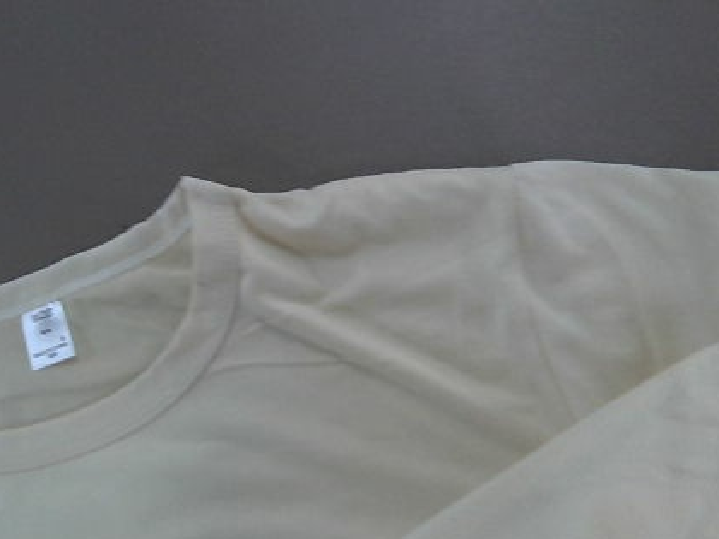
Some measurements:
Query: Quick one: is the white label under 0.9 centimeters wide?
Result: No.
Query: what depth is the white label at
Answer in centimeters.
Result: ~34.1 centimeters.
